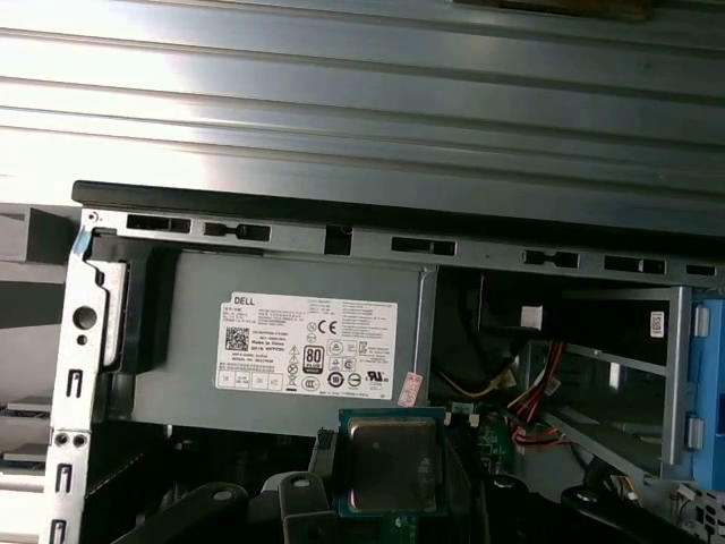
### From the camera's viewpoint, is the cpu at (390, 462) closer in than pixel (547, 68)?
yes

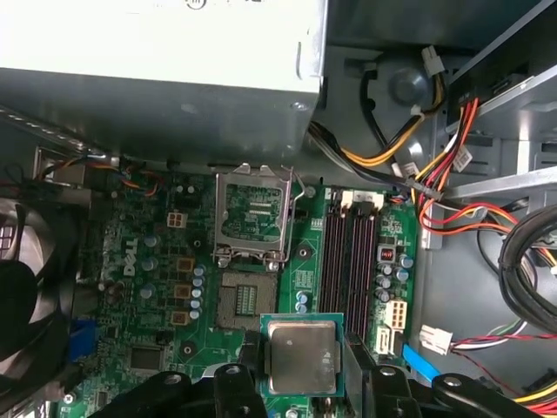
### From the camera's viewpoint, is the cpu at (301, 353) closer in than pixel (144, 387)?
no

